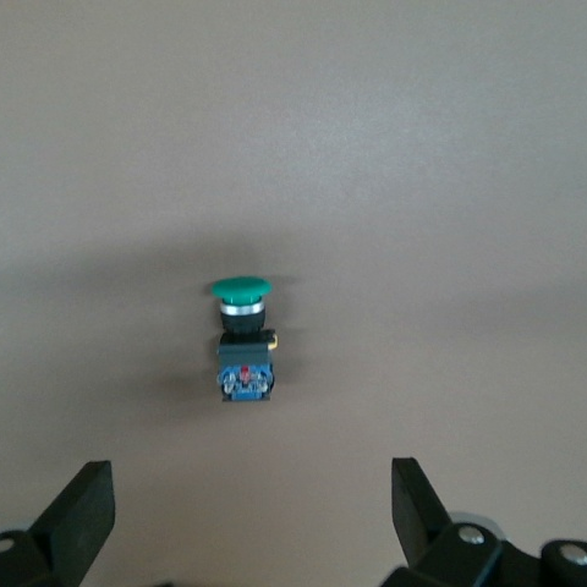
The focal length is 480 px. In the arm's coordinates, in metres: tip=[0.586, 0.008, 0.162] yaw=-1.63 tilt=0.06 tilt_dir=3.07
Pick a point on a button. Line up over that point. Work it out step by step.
Button: pixel (245, 344)
Going straight down, the gripper lands at: (265, 347)
Offset right in the image ≈ -0.013 m
Offset up in the image ≈ 0.002 m
Image right, in the arm's axes = (cos(yaw), sin(yaw)) = (cos(-1.63), sin(-1.63)) = (-0.059, -0.998)
Image up, in the arm's axes = (-sin(yaw), cos(yaw)) = (0.998, -0.059)
Move = offset right × image right + offset up × image up = -0.013 × (-0.059, -0.998) + 0.002 × (0.998, -0.059) = (0.003, 0.013) m
Goal = tip + move = (0.586, 0.008) + (0.003, 0.013) = (0.589, 0.021) m
Distance to move = √(0.003² + 0.013²) = 0.013 m
Lined up already (within 0.02 m)? 0.013 < 0.02, so yes
